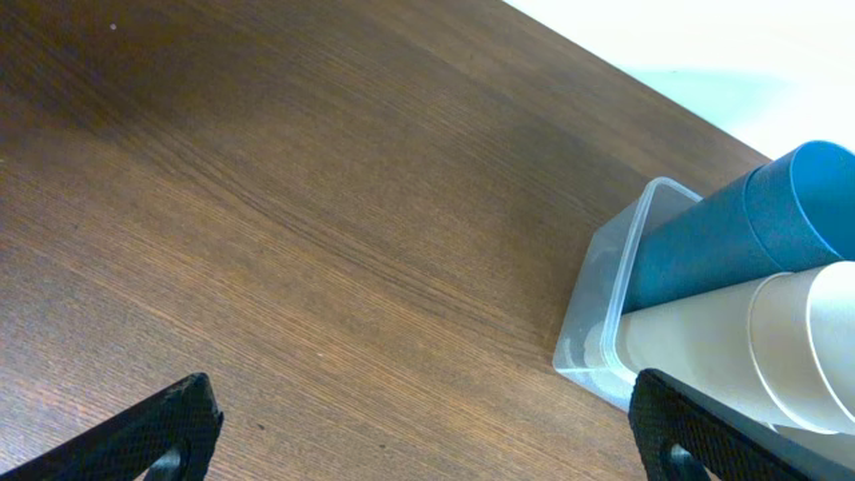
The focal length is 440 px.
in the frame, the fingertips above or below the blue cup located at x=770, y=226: below
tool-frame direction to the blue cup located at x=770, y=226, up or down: down
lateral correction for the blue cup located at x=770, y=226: right
